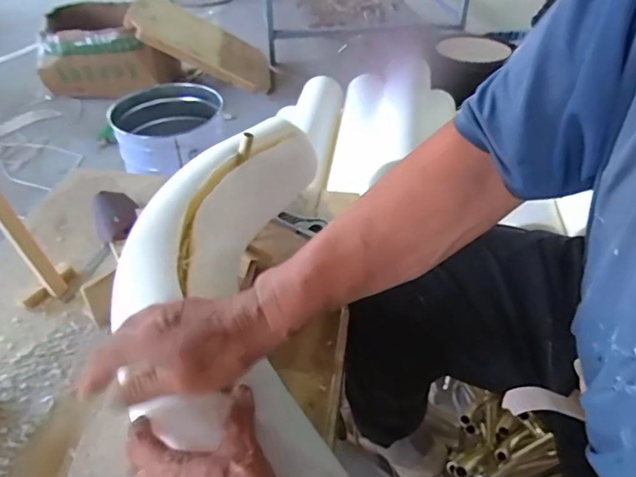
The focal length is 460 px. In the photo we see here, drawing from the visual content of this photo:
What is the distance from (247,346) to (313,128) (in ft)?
3.64

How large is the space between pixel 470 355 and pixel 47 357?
0.56 m

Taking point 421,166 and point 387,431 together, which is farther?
point 387,431

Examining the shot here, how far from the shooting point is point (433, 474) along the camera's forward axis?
0.77m

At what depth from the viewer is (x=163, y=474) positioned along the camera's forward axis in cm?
31.0

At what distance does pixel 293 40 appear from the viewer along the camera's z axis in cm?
216.8

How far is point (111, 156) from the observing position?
1683 mm

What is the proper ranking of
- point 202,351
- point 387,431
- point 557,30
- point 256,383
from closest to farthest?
1. point 557,30
2. point 202,351
3. point 256,383
4. point 387,431

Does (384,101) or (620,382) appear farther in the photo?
(384,101)

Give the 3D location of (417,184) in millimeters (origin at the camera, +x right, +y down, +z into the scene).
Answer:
(76, -42, 357)

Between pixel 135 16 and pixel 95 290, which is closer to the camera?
pixel 95 290

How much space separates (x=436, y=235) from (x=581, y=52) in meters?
0.15

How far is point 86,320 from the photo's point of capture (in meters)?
0.67

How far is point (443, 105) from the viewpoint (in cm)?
140.3

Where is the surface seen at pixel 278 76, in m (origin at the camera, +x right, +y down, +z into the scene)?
(-0.180, -0.741, 2.128)

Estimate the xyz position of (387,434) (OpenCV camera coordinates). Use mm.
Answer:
(114, 320, 758)

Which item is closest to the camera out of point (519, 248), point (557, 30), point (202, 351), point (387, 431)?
point (557, 30)

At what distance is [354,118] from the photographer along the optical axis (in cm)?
146.8

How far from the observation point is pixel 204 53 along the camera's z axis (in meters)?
1.90

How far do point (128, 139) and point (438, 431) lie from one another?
0.95 metres

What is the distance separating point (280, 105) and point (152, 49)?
22.52 inches

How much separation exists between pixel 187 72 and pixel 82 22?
468 millimetres

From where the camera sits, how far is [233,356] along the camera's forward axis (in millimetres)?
332
